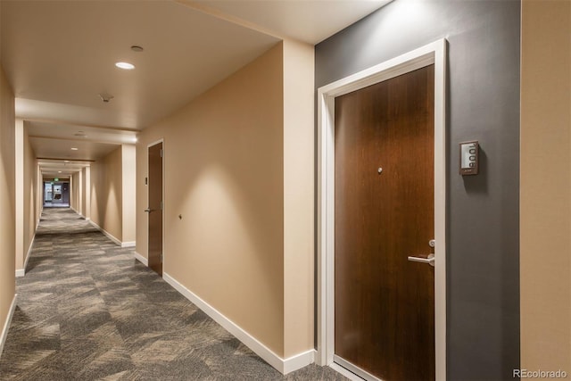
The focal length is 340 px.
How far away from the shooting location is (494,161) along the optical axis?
4.97 feet

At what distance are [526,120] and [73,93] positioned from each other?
405cm

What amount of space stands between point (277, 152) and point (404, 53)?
103cm

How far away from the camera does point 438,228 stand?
67.4 inches

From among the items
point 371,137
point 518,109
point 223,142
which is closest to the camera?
point 518,109

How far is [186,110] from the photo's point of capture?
13.4ft

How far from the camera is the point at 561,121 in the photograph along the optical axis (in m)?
1.12

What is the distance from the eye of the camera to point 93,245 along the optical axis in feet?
25.3

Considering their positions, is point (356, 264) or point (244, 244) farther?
point (244, 244)

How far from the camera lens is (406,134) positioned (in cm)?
199

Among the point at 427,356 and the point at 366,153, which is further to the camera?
the point at 366,153

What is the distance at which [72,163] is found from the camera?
1213 centimetres

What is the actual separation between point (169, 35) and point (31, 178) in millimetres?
7988

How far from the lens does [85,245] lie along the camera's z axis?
7.73 meters

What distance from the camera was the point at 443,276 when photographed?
169 centimetres

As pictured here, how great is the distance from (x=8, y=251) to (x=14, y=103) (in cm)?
171

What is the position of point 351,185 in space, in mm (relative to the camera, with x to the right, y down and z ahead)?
(461, -37, 2346)

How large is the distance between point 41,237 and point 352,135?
9.68 meters

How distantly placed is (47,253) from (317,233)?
6573 millimetres

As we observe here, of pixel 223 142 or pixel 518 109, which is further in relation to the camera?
pixel 223 142

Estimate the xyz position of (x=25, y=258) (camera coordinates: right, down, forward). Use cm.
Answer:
(-424, 111, 551)

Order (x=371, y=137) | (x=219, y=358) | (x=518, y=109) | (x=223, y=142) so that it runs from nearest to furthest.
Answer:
(x=518, y=109)
(x=371, y=137)
(x=219, y=358)
(x=223, y=142)

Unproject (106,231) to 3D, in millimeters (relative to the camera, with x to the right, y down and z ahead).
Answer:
(-4996, 1146, 9445)
